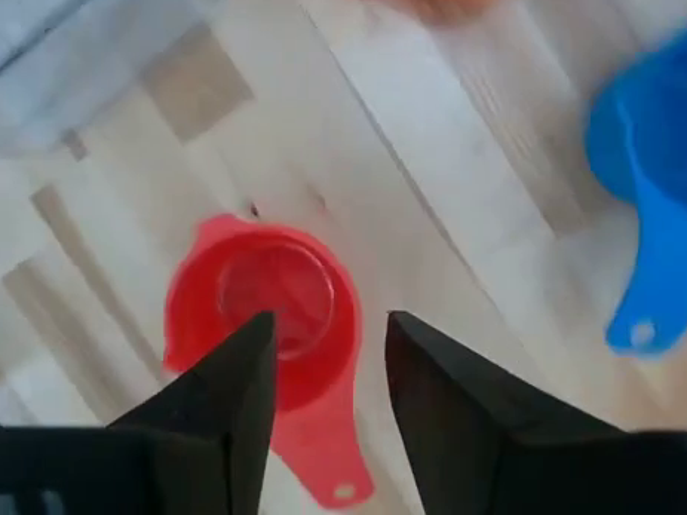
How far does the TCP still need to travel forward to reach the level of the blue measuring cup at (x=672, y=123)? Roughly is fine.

0.14 meters

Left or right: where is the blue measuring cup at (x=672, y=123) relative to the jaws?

right

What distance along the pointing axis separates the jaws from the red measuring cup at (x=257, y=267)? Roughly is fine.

0.13 meters

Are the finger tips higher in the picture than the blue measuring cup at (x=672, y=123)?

no

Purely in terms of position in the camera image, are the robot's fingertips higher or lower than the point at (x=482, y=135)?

lower

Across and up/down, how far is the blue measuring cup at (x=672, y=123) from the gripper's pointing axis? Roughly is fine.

right 0.17 meters; up 0.03 meters

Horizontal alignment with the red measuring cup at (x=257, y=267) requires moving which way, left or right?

left

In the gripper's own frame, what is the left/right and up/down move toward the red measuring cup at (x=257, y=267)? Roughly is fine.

left 0.03 meters; down 0.04 meters

